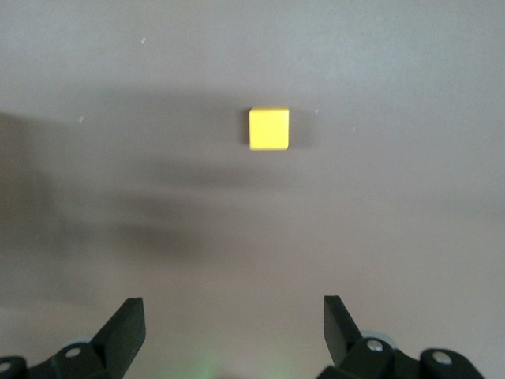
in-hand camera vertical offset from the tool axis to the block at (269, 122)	11.9 centimeters up.
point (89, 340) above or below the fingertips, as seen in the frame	Below.
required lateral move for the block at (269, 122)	Right.
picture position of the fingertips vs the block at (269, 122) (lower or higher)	Lower.
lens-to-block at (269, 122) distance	39.0 centimeters.
